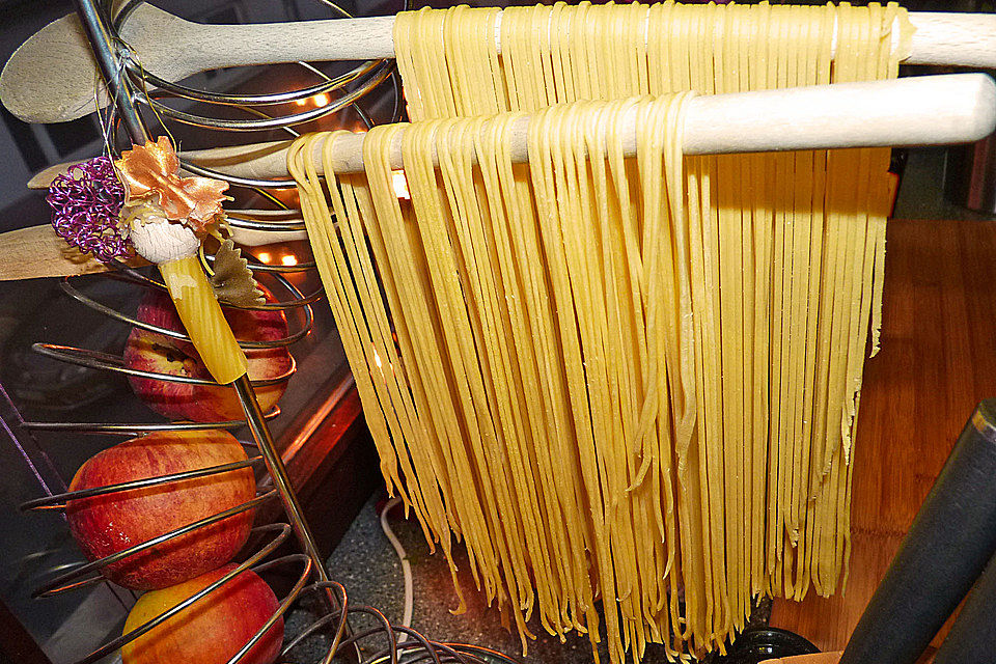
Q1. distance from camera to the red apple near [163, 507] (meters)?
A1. About 0.442 m.

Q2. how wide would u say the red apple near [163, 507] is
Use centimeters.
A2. About 7.6 cm.

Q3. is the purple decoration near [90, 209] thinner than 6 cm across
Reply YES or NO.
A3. YES.

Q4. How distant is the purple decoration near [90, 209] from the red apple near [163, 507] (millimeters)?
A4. About 125 mm.

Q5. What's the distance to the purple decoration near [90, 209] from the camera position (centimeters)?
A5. About 39.1 cm.

